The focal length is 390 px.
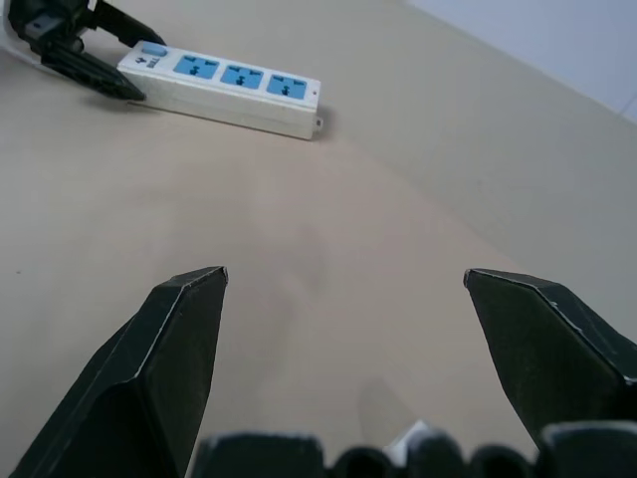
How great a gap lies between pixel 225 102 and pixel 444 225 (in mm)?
219

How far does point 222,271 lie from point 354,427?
0.148 metres

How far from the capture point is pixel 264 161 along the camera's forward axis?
1.116 feet

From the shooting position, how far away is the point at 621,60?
50.2 cm

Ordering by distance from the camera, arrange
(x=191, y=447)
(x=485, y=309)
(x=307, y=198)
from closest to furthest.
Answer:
(x=191, y=447) → (x=485, y=309) → (x=307, y=198)

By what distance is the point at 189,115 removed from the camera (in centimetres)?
35.9

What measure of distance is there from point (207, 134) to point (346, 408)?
0.828 ft

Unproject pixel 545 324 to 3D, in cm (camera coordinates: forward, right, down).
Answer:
(7.1, 4.2, 1.6)

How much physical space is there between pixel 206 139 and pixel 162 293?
29.2 cm

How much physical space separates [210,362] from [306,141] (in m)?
0.305

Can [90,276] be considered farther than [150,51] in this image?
No

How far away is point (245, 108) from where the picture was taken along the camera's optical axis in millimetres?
351

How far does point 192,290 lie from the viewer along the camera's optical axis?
0.077m

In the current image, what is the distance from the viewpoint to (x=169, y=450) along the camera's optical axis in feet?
0.208

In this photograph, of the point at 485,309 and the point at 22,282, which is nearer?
the point at 485,309

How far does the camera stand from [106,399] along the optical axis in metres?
0.056

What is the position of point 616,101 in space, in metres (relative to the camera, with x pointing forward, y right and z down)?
(0.523, 0.403, -0.181)

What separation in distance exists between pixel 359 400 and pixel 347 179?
0.626ft

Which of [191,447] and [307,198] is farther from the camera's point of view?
[307,198]

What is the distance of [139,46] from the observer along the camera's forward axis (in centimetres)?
35.7

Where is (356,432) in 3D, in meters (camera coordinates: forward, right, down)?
(0.209, 0.022, 0.105)

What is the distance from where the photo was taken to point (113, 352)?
62 millimetres

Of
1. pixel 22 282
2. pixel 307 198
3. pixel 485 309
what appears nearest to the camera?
pixel 485 309
